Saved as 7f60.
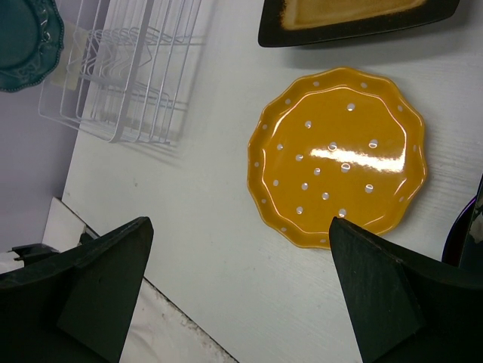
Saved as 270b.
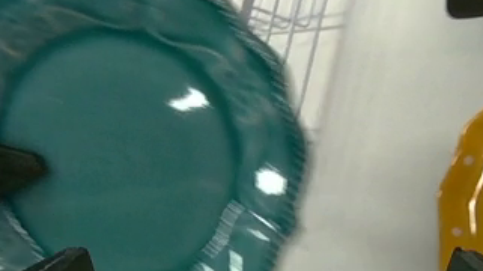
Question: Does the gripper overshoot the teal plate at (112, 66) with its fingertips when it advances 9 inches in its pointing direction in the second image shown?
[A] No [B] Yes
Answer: B

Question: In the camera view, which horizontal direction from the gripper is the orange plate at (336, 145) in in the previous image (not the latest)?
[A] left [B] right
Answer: B

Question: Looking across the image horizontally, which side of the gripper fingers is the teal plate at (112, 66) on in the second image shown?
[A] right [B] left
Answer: B

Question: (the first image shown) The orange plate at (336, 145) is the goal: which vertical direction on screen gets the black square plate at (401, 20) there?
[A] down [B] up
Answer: A

